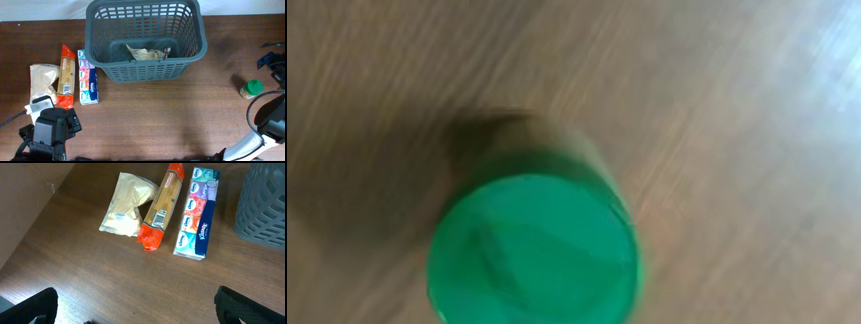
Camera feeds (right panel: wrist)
How far into the scene is the upright green-lidded jar at (531, 273), counting from the camera?
[1] 0.08 metres
[2] 0.12 metres
[3] 0.25 metres
[4] 0.17 metres
=> 4
How far are the spot at (298, 110) and the upright green-lidded jar at (531, 273) from each other?
[1] 0.04 metres
[2] 0.13 metres
[3] 0.07 metres
=> 2
What's the depth to the spot at (293, 239)?
[1] 2.27 metres
[2] 0.52 metres
[3] 1.09 metres
[4] 0.25 metres
=> 4
